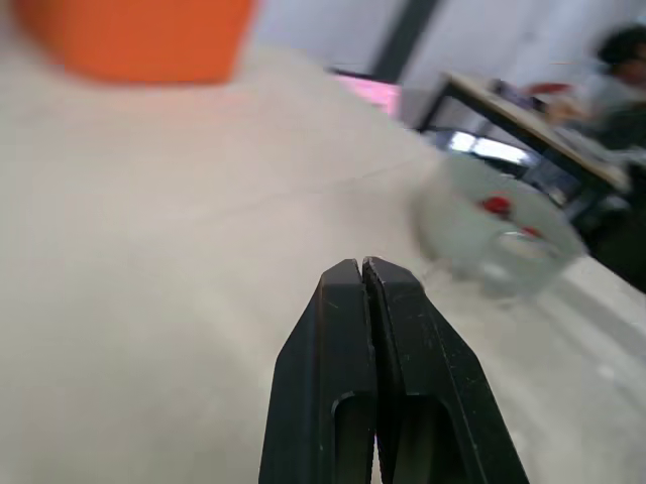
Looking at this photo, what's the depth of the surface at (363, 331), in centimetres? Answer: 6.6 cm.
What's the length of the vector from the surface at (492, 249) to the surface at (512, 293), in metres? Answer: 0.061 m.
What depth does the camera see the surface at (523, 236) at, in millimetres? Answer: 338 mm.
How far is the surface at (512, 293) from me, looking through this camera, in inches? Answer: 14.9 in.
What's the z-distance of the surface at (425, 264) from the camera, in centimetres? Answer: 38.2 cm.
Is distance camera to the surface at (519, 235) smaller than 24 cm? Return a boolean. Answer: False
